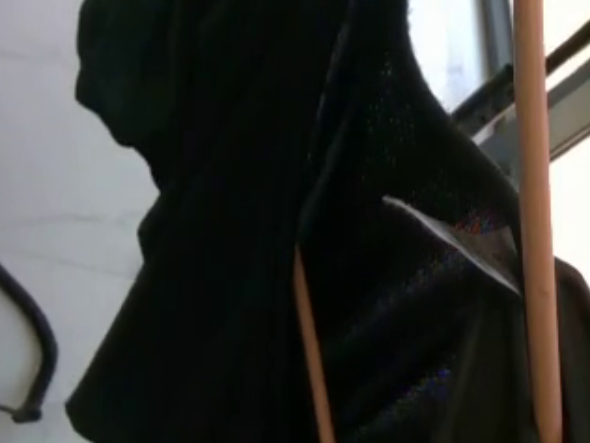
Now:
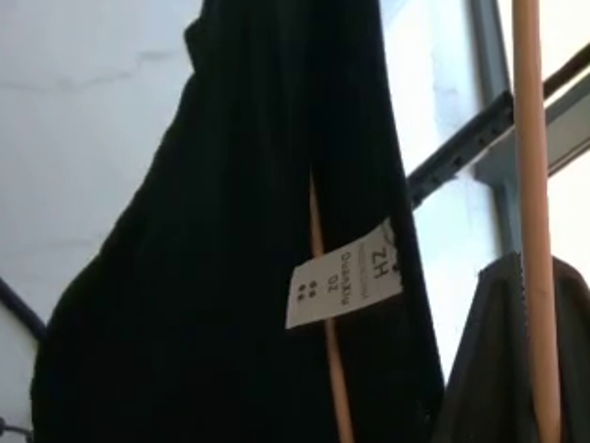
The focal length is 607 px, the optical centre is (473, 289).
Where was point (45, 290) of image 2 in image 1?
[34, 266]
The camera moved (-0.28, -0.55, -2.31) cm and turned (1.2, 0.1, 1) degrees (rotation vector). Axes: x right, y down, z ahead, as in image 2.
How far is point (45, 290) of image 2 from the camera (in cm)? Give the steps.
In image 1: (34, 266)
Lens distortion: too large to triangulate
Estimated depth ≈ 87.2 cm
